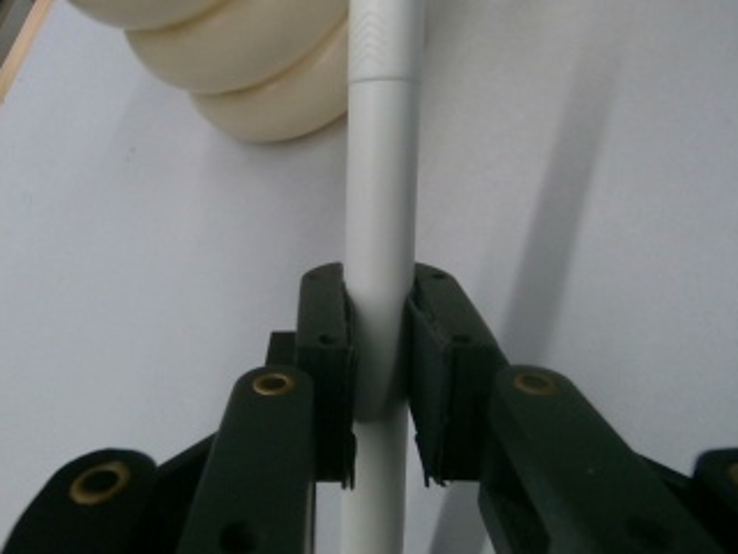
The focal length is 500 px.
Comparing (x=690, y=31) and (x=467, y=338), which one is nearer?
(x=467, y=338)

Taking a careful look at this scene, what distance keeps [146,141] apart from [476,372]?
0.759 ft

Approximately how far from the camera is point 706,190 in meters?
0.140

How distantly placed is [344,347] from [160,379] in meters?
0.146

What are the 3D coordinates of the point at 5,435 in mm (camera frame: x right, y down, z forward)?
(-173, 75, 221)

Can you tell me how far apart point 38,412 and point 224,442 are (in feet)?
0.700

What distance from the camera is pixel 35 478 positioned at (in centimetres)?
20.4

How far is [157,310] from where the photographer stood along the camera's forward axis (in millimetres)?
207

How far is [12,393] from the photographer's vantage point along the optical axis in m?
0.229

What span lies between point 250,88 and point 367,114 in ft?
0.338

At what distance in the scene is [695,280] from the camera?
0.439ft

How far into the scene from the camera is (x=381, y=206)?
88 millimetres

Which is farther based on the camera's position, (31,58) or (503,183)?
(31,58)

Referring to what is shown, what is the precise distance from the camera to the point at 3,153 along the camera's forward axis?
1.021 feet

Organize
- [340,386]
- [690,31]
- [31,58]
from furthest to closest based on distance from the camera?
[31,58] → [690,31] → [340,386]

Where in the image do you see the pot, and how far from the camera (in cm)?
(247, 70), 16.0 cm

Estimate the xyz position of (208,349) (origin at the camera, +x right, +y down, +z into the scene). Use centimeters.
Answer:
(-6.2, 2.8, 18.9)

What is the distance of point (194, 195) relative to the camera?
22.0 cm

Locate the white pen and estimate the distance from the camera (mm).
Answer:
(383, 208), 88 mm
